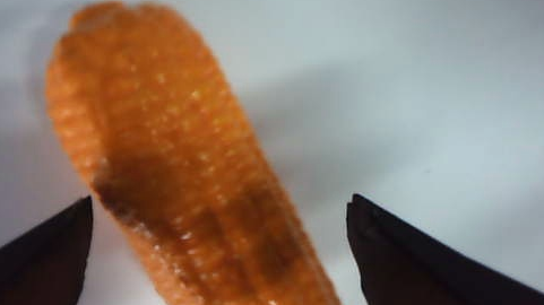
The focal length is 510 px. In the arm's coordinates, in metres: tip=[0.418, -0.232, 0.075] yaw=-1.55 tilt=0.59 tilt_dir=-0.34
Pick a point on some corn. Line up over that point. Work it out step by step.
Corn: at (191, 201)
Spot straight below the gripper: (220, 213)
Error right in the picture ~ -0.008 m
Error up in the picture ~ 0.003 m
Picture right, in the arm's axes = (cos(yaw), sin(yaw)) = (cos(-1.55), sin(-1.55)) = (0.021, -1.000)
Picture up, in the arm's axes = (-sin(yaw), cos(yaw)) = (1.000, 0.021)
Move = error right * picture right + error up * picture up = -0.008 * (0.021, -1.000) + 0.003 * (1.000, 0.021) = (0.003, 0.008) m
Goal = tip + move = (0.418, -0.232) + (0.003, 0.008) = (0.421, -0.224) m
Length of the move = sqrt(0.003**2 + 0.008**2) = 0.009 m
Lined up to begin with (within 0.02 m)? 0.009 < 0.02, so yes
